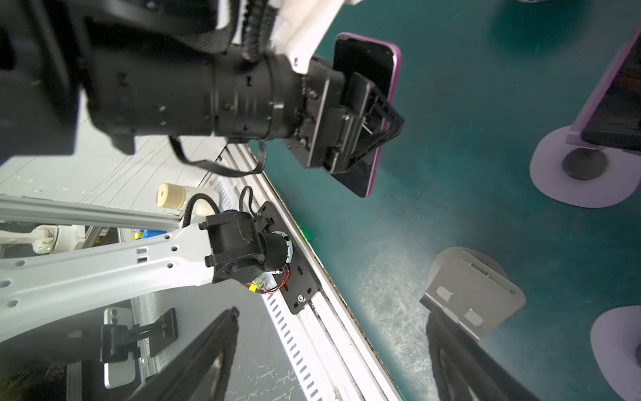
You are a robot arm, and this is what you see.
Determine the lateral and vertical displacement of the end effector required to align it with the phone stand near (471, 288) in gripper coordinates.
Right: 12.4 cm / down: 7.1 cm

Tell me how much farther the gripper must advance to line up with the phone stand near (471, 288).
7.8 cm

